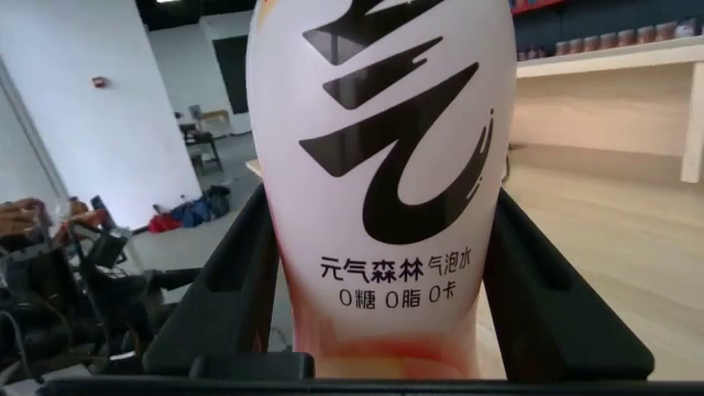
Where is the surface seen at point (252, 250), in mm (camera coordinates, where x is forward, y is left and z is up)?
(90, 25, -13)

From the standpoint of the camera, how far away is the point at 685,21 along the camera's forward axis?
154.2cm

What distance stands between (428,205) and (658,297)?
0.336 m

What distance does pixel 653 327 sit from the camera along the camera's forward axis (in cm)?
27.4

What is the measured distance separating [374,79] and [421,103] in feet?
0.033

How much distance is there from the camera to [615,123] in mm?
616

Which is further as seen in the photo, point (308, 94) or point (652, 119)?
point (652, 119)

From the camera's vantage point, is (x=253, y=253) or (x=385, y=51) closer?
(x=385, y=51)

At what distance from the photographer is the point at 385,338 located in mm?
92

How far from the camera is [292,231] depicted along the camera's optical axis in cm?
8.6

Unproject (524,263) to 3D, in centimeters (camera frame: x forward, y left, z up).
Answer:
(8.7, -4.2, -1.5)

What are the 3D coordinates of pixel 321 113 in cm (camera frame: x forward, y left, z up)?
(6.9, 0.6, 1.6)

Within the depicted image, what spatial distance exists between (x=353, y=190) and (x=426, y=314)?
1.50 inches

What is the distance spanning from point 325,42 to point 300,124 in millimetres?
16

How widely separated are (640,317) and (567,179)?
0.322 meters

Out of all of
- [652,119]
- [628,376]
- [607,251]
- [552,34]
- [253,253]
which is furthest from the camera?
[552,34]

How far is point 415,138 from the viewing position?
0.070 m

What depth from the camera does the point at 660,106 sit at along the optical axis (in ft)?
1.791

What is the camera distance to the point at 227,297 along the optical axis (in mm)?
77

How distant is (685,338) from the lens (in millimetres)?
259

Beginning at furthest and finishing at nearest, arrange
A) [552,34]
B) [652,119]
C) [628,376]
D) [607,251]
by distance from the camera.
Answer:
1. [552,34]
2. [652,119]
3. [607,251]
4. [628,376]
